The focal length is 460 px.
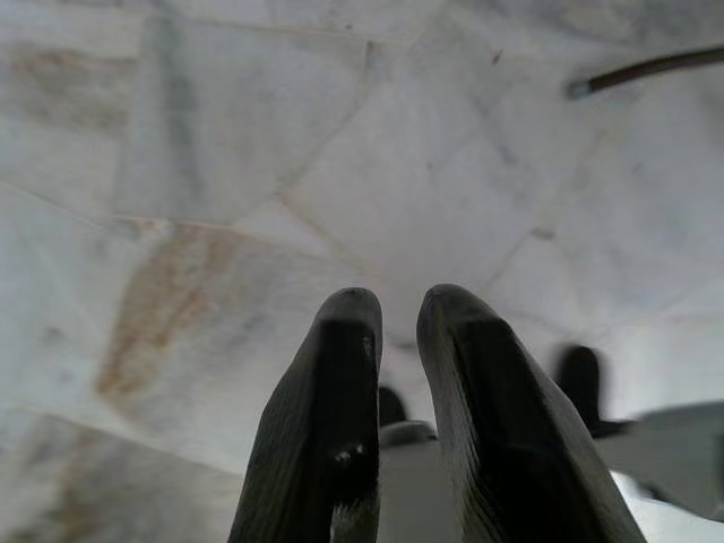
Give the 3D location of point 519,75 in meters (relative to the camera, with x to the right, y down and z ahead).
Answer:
(0.238, -0.311, 0.717)

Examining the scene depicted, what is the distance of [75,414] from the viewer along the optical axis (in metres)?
0.640

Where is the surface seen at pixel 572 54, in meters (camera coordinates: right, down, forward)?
(0.333, -0.356, 0.744)

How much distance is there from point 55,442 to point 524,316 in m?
0.684

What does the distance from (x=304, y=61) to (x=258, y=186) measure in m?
0.209

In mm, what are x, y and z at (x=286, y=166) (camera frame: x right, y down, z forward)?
(-121, -158, 683)

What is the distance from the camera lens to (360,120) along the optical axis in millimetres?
695

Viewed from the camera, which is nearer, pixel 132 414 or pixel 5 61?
pixel 132 414

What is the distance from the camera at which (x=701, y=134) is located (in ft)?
2.523

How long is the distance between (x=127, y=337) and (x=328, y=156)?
1.285 ft

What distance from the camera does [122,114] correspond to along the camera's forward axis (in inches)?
27.83

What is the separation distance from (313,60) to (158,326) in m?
0.461

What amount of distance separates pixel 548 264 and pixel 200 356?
52.0 centimetres

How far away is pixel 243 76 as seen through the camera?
69.9 centimetres

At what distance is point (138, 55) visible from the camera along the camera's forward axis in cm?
72.6

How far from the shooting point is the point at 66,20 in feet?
2.567

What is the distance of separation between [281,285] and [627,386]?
51.8 cm

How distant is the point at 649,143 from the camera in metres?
0.739

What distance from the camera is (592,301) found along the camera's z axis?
672 mm
